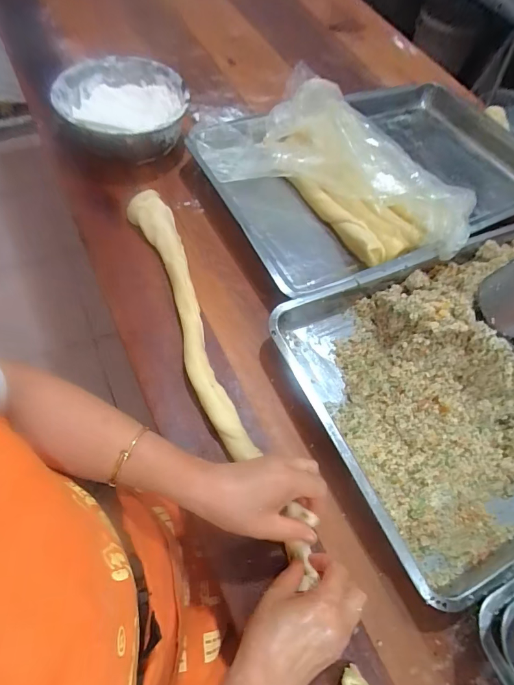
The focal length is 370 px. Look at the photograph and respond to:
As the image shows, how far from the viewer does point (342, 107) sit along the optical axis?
71.4 cm

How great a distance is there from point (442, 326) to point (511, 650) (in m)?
0.337

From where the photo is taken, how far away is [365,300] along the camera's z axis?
0.563 metres

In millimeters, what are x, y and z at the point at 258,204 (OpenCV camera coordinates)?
(2, -236, 691)

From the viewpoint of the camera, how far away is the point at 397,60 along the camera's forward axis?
1.110m

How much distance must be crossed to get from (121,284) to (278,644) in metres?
0.502

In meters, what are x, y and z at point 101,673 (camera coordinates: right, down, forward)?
(-0.081, 0.173, 0.172)

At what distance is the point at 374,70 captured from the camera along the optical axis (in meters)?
1.129

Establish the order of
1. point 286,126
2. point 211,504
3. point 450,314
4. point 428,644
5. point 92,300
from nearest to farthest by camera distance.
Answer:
1. point 211,504
2. point 428,644
3. point 450,314
4. point 286,126
5. point 92,300

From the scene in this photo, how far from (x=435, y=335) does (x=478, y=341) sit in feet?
0.160

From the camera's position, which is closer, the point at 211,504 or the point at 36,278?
the point at 211,504

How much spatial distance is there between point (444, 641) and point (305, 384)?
0.308 metres

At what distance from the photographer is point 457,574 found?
14.76 inches

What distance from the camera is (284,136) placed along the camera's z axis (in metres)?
0.731

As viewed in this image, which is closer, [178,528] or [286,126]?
[178,528]

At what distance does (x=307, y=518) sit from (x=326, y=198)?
0.536m

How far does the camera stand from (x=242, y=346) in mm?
531

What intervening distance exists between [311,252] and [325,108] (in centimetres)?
26.2

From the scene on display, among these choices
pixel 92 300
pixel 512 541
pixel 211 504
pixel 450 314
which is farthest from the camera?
pixel 92 300

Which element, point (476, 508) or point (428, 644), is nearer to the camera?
point (428, 644)

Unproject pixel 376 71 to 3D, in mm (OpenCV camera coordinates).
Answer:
(324, -724, 1125)

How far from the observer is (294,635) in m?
0.280

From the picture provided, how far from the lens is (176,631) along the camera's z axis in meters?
0.323
